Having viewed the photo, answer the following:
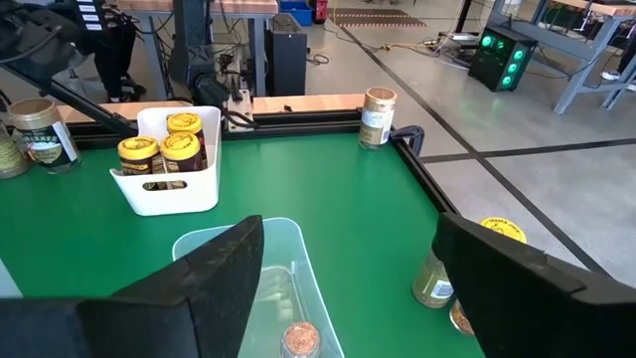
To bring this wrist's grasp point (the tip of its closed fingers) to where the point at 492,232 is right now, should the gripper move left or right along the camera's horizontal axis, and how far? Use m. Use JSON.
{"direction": "right", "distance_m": 0.038}

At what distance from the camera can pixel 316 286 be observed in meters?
0.32

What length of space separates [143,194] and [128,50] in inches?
78.05

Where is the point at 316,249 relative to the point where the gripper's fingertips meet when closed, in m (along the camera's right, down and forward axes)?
(-0.011, 0.082, 0.349)

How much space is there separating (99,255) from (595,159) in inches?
120.80

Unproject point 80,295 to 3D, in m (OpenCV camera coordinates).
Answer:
(-0.281, 0.141, 0.381)

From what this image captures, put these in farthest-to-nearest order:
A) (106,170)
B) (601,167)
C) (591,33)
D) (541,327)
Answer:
(591,33) > (601,167) > (106,170) > (541,327)

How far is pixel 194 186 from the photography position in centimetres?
45.6

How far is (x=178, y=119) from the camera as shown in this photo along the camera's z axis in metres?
0.48

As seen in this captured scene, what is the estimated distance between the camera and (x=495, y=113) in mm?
2872

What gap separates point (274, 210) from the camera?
1.683 ft

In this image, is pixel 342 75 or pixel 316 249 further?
pixel 342 75

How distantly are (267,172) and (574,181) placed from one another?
2.39 metres

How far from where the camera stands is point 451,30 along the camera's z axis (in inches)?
191.60

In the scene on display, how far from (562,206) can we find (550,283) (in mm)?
2356

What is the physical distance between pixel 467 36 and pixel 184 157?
4.99 m

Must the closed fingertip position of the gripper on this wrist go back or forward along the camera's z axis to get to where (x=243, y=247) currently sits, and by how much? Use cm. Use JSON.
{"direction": "back", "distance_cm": 2.5}

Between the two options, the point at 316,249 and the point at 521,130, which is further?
the point at 521,130

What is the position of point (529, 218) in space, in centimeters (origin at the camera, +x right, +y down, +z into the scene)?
(120.7, 22.8, 181.2)

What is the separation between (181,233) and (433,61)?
4.09 m

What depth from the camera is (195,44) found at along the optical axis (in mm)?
542

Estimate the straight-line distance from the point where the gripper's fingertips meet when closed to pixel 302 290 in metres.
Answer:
0.30

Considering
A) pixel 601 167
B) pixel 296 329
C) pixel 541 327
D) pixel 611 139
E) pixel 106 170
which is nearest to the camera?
pixel 541 327

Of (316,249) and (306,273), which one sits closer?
(306,273)

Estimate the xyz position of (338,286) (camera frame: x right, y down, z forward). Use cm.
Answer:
(2.8, 13.9, 41.3)

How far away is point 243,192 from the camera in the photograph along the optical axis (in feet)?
1.77

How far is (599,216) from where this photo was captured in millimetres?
1868
